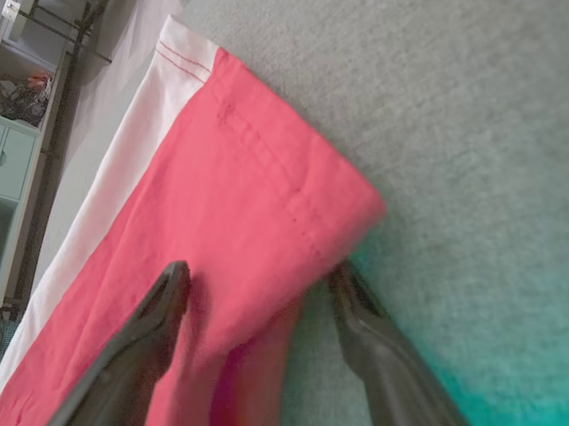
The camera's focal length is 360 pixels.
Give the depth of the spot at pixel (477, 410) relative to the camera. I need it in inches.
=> ~2.8 inches
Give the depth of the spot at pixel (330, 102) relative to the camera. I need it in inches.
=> ~4.6 inches
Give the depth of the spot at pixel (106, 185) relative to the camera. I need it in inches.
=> ~7.0 inches
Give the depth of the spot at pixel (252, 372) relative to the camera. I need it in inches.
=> ~3.7 inches
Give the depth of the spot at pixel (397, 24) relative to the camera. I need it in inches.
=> ~4.2 inches
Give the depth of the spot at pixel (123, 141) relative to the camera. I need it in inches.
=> ~6.8 inches
